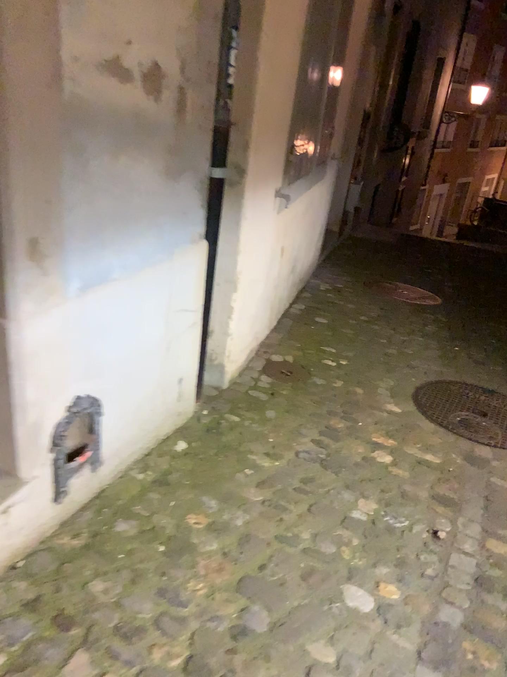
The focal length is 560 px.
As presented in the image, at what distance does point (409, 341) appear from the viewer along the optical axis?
388cm

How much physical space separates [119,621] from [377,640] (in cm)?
70

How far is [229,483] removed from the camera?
206 centimetres

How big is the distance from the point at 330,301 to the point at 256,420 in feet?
6.84

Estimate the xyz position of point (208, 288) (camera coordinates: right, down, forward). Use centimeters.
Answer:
(-20, -19, 250)

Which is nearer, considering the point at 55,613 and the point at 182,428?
the point at 55,613

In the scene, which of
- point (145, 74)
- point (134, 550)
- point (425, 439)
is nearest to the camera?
point (145, 74)

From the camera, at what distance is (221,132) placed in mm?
2076

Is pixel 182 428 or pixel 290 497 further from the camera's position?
pixel 182 428

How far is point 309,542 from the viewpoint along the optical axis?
1.84m

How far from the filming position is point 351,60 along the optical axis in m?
4.38

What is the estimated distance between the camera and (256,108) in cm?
227

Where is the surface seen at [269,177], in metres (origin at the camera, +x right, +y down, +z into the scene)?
(0.08, -0.76, 2.76)

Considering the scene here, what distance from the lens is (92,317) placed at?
164 cm

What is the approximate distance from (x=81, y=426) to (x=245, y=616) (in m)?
0.73

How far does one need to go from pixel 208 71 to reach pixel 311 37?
51.7 inches

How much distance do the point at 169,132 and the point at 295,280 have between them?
8.49 ft

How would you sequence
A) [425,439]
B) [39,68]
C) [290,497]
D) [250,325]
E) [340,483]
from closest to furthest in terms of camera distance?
1. [39,68]
2. [290,497]
3. [340,483]
4. [425,439]
5. [250,325]

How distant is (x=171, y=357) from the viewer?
2219mm

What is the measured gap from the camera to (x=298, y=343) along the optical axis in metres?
3.49

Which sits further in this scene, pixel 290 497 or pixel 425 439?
pixel 425 439

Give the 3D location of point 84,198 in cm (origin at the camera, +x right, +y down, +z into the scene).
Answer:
(-44, -35, 147)

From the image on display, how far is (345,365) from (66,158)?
7.47ft
